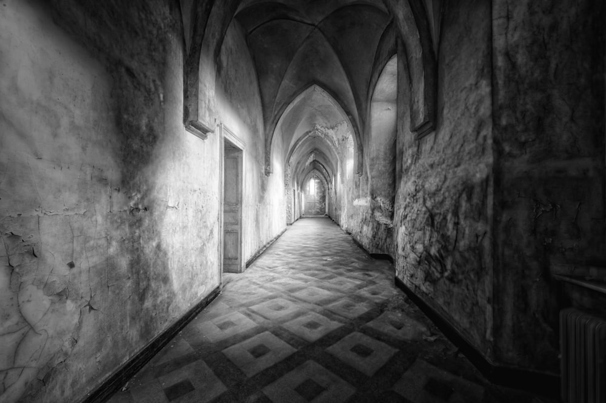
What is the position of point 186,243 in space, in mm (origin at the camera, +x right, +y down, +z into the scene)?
(-1377, 494, 2713)

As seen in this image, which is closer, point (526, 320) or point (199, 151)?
point (526, 320)

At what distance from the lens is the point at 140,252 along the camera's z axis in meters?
2.01

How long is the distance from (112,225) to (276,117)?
613cm

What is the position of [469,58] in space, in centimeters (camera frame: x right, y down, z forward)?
(153, -132, 212)

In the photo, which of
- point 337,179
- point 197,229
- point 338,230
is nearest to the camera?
point 197,229

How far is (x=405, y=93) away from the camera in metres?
3.77

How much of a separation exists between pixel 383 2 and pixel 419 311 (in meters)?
4.55

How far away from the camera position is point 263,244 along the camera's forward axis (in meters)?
6.84

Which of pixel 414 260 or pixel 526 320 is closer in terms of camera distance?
pixel 526 320

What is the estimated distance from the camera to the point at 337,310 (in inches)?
113

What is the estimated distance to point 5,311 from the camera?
1.11m

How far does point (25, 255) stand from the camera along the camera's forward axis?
121cm

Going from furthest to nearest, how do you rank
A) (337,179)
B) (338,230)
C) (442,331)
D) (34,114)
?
(337,179)
(338,230)
(442,331)
(34,114)

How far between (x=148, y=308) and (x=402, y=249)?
337cm

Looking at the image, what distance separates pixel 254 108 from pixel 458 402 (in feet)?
20.3

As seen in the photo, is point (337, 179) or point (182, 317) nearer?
point (182, 317)

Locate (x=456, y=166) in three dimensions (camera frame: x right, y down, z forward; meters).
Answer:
(1.54, -0.35, 2.30)

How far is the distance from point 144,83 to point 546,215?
3412mm

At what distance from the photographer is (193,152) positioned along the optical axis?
2900 millimetres

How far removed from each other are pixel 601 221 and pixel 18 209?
137 inches

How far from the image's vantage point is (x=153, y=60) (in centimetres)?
218

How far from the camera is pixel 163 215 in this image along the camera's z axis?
7.66 feet
